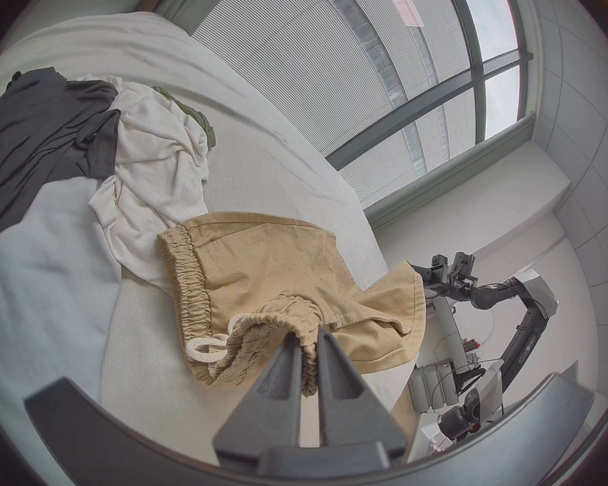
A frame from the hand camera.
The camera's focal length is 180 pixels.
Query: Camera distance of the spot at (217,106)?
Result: 14.1in
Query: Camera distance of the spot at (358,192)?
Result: 66.6in
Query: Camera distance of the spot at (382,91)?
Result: 38.3in
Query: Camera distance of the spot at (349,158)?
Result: 52.4in
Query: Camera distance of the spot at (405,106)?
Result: 41.6in
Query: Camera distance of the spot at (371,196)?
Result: 69.6in
